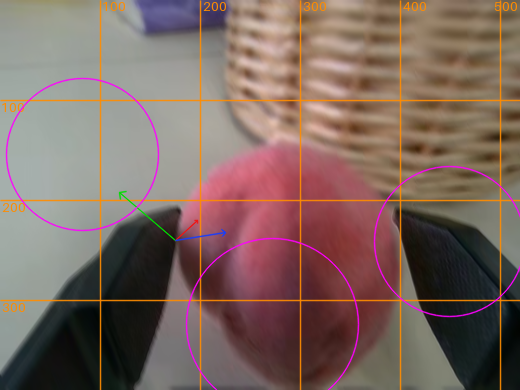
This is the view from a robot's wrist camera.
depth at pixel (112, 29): 305 mm
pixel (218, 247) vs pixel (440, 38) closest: pixel (218, 247)
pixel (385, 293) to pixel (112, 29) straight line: 340 mm
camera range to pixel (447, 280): 74 mm
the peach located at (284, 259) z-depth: 73 mm
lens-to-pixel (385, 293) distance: 80 mm
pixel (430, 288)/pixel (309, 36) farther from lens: pixel (309, 36)
